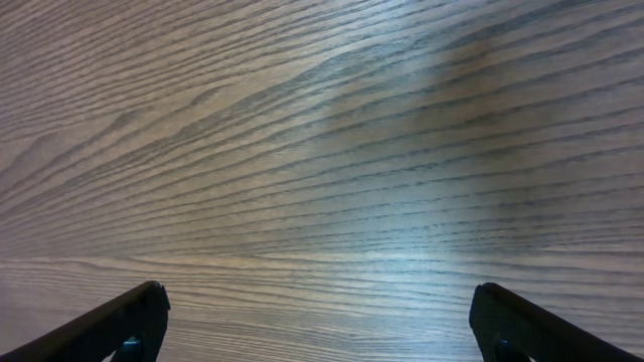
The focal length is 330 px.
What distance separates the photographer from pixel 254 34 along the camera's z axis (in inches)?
6.86

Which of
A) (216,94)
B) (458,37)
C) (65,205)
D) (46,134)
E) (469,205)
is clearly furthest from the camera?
(65,205)

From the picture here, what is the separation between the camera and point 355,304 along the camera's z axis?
229 mm

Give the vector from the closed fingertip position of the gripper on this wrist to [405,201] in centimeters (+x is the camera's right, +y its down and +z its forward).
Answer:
(4.9, -2.2, 9.1)

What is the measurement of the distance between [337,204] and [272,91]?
77 millimetres

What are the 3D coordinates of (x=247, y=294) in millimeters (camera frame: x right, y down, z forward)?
(-58, 92, 262)

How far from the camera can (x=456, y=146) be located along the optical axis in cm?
16.4

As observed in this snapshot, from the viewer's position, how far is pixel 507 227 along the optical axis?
0.566ft

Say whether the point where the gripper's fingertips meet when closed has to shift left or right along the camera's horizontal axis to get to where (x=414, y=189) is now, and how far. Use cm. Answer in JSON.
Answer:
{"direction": "right", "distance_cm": 5.3}

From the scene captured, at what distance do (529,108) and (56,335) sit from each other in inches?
7.10

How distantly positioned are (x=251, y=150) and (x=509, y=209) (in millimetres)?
150

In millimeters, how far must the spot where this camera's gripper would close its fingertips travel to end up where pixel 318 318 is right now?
167

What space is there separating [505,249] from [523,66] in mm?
96

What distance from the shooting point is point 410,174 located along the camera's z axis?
0.584 ft

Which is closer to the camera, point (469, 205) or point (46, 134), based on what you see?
point (469, 205)

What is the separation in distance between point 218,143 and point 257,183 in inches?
1.40

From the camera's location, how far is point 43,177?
288 mm

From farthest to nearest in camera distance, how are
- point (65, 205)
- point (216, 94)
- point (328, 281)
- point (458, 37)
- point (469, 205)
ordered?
1. point (65, 205)
2. point (328, 281)
3. point (216, 94)
4. point (469, 205)
5. point (458, 37)

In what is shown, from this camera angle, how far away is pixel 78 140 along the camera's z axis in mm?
252

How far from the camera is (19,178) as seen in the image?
0.30 metres

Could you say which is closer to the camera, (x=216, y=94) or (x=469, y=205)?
(x=469, y=205)

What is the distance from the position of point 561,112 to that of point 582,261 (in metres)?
0.08

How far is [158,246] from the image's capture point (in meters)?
0.27

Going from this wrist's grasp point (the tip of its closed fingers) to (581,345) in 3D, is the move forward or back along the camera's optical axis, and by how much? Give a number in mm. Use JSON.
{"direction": "back", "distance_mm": 36}

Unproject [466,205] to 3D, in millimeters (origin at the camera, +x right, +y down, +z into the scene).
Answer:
(79, 14, 175)

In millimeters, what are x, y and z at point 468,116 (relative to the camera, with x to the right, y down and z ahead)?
(72, -31, 157)

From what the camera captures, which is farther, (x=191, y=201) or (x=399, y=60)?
(x=191, y=201)
